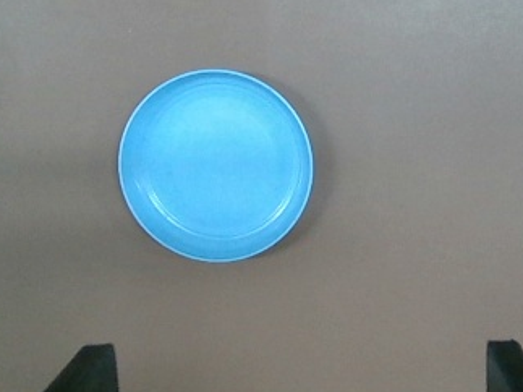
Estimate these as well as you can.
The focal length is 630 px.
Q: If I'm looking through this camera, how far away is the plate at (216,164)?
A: 64.6cm.
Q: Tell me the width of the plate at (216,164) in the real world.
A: 19.5cm.
